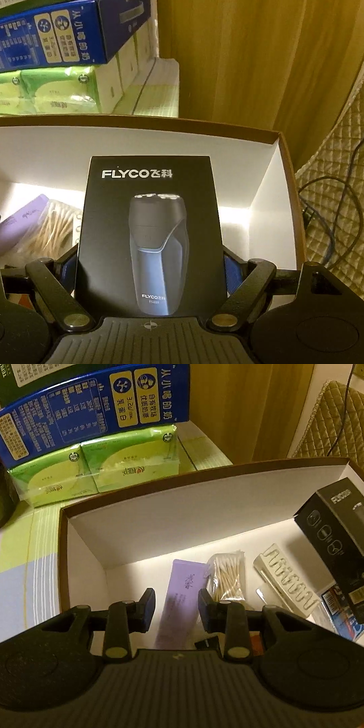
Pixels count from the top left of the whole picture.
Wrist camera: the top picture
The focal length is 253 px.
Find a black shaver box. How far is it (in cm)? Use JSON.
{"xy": [151, 234], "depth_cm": 11.6}
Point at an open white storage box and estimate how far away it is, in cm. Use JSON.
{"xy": [269, 170], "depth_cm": 19.7}
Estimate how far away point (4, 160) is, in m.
0.269
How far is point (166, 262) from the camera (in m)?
0.109
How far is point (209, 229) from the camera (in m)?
0.118
